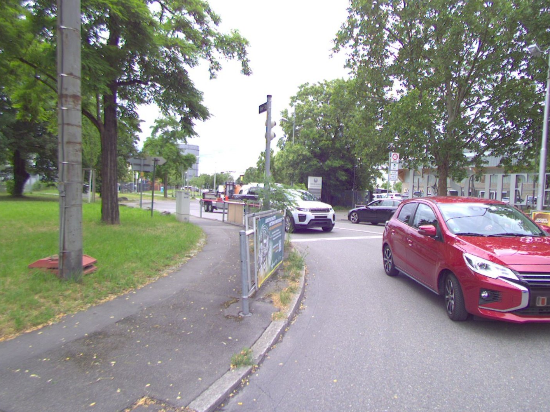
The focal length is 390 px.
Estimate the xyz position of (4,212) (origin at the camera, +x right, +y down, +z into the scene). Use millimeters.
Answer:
(-8937, 214, 12969)

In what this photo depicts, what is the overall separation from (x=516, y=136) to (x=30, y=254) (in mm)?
29450

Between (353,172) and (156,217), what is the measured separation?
3575 cm

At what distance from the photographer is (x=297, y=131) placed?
44783 millimetres

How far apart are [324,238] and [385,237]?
16.1ft

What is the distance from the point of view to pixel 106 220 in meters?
11.9

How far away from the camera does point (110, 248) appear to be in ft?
23.4

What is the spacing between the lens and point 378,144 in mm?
31173

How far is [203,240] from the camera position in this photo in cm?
979

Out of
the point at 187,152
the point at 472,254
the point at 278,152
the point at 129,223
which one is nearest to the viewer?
the point at 472,254

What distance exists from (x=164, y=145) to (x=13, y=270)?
57.7 meters

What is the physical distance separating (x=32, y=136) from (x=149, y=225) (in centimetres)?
1859

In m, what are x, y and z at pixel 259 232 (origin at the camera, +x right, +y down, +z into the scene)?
(-0.20, 0.33, 5.07)

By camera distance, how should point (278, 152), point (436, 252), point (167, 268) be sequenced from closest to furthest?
1. point (436, 252)
2. point (167, 268)
3. point (278, 152)

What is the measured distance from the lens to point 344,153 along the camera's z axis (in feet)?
127

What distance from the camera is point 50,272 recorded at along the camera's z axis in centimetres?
523

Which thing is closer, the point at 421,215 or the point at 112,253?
the point at 421,215

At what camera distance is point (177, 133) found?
200 ft

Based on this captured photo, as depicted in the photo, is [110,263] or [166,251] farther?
[166,251]

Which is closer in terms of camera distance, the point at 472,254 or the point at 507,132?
the point at 472,254

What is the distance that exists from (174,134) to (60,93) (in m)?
59.7

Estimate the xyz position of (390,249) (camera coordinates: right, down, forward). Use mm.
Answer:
(2188, 803, 7267)

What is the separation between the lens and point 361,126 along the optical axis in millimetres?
29964
